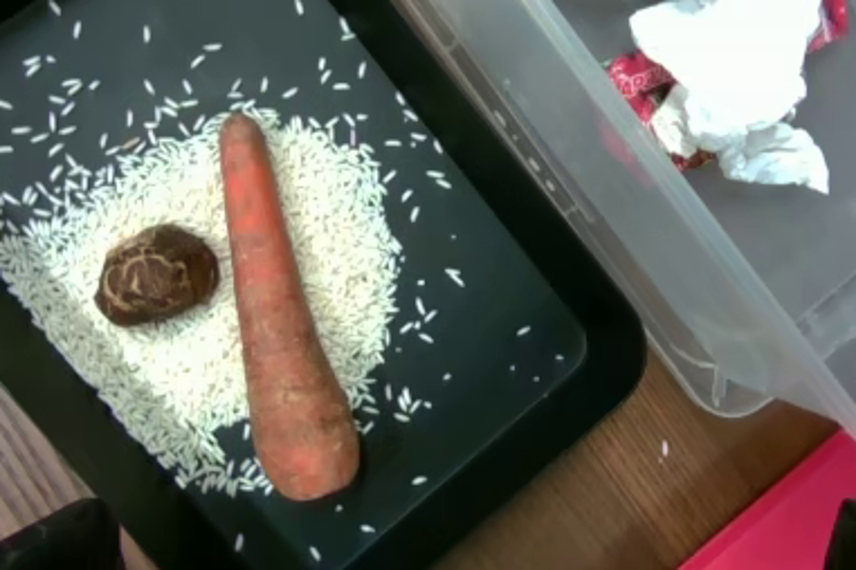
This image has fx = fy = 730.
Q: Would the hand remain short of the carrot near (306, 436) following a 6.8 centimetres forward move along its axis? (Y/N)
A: Y
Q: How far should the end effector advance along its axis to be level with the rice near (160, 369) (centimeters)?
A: 16.4 centimetres
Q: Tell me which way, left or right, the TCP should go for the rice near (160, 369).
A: left
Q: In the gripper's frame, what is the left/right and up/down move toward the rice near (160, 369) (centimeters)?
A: left by 12.2 centimetres, then down by 8.1 centimetres
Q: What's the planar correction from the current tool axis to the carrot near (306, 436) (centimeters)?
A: left by 5.9 centimetres, then down by 8.7 centimetres
